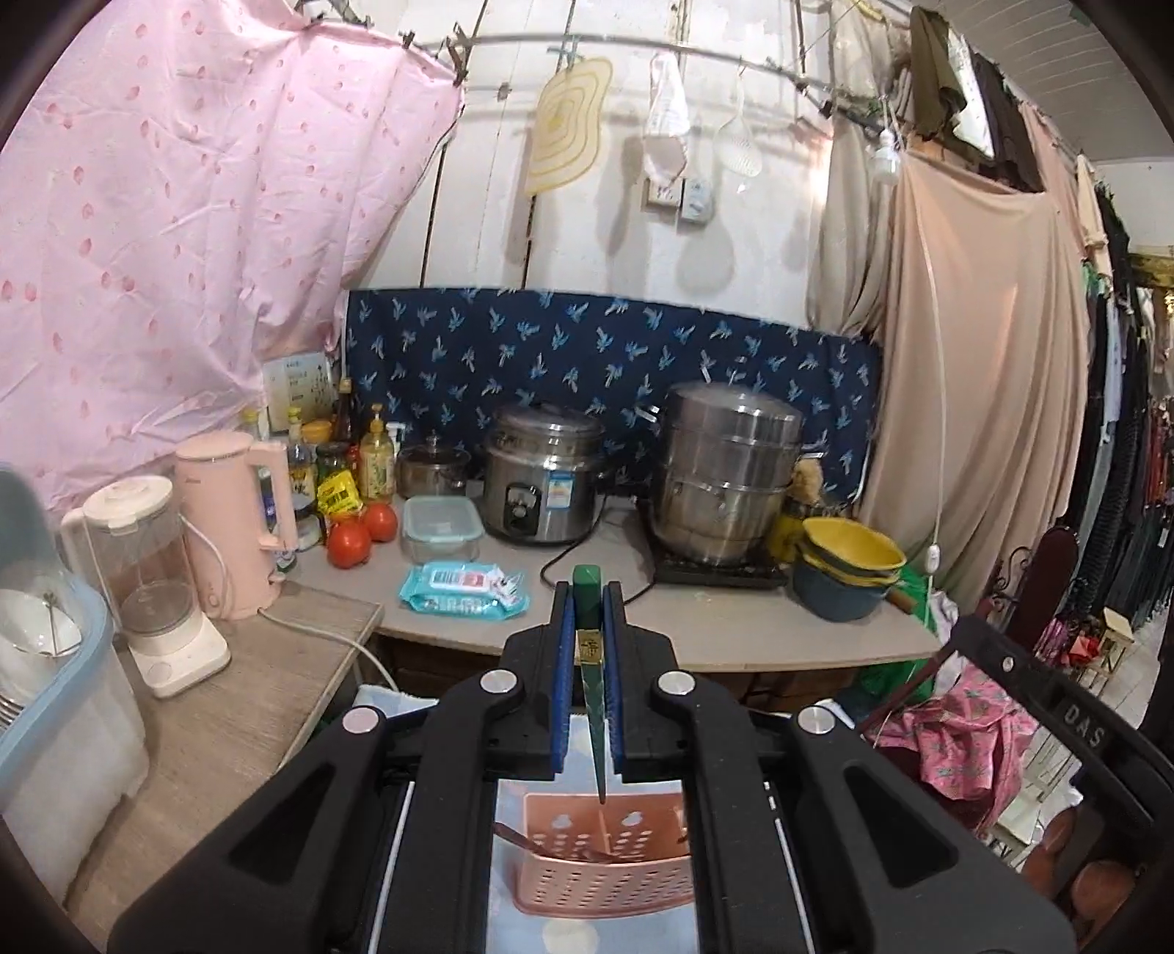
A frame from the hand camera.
Input: If a laser dot intended for the wipes pack at (465, 587) fell on the pink kettle at (231, 514), would the dot be off to the right or left of where it should be?
Output: left
Input: Suppose a coordinate system puts the rice cooker at (539, 478) at a higher x than the pink kettle at (231, 514). Toward which image side, left or right, does x increase?
Output: right
Input: To touch the pink kettle at (231, 514), would the camera have to travel farther than the rice cooker at (539, 478) is from it?
Output: no
